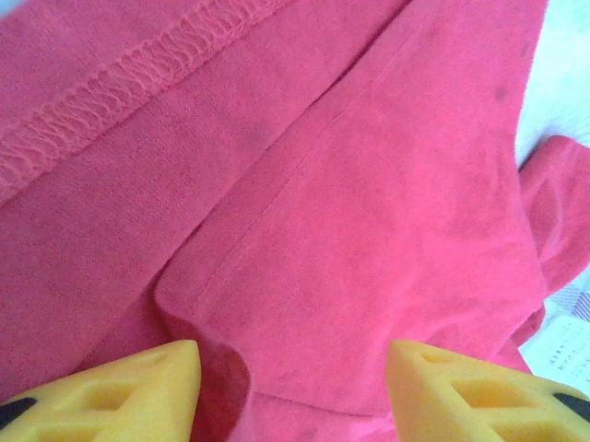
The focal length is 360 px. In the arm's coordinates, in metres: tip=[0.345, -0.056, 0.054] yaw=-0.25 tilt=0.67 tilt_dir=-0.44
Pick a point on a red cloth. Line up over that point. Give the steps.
Red cloth: pixel (293, 198)
Where the gripper would land: (236, 298)
Error right in the image ≈ 0.024 m
Error up in the image ≈ 0.026 m
Image right, in the arm's axes = (cos(yaw), sin(yaw)) = (cos(-0.25), sin(-0.25)) = (0.969, -0.247)
Image up, in the arm's axes = (-sin(yaw), cos(yaw)) = (0.247, 0.969)
Move = error right × image right + error up × image up = 0.024 × (0.969, -0.247) + 0.026 × (0.247, 0.969) = (0.030, 0.019) m
Goal = tip + move = (0.345, -0.056) + (0.030, 0.019) = (0.375, -0.037) m
Length of the move = √(0.030² + 0.019²) = 0.036 m
Lined up before the move (within 0.02 m)? 0.036 ≥ 0.02, so no
